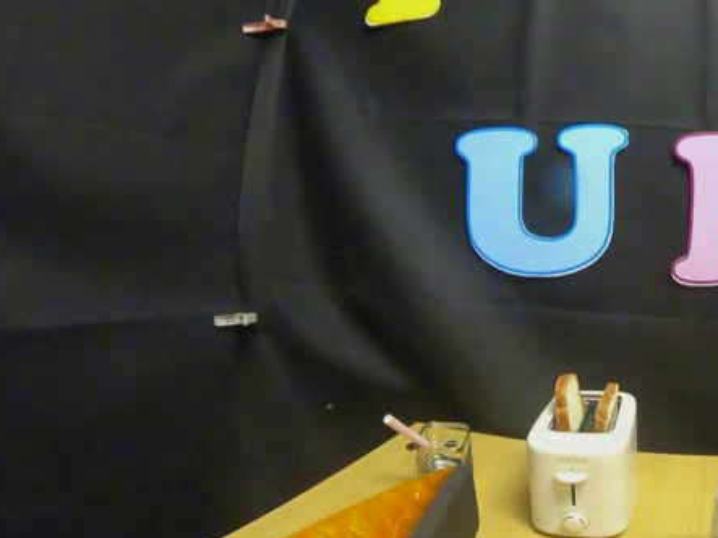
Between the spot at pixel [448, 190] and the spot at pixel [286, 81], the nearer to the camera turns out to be the spot at pixel [448, 190].
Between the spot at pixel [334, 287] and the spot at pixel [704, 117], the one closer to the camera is the spot at pixel [704, 117].
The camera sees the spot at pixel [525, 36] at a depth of 89.4 centimeters.
